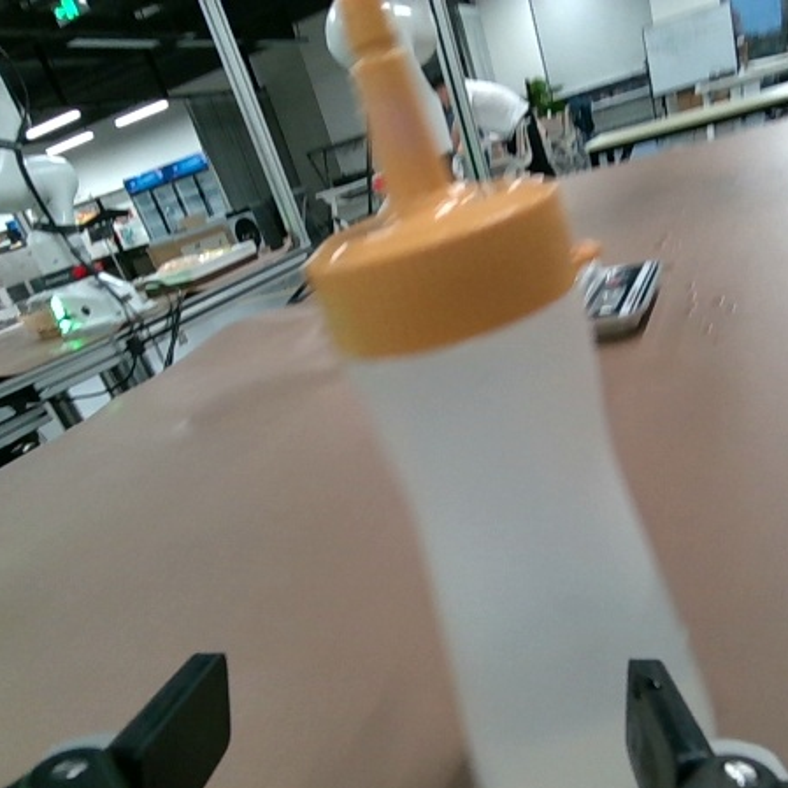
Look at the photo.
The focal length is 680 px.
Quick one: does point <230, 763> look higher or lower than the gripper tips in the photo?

lower

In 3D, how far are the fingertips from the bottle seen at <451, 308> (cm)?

9.3 centimetres

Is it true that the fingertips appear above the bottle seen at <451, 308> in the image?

no

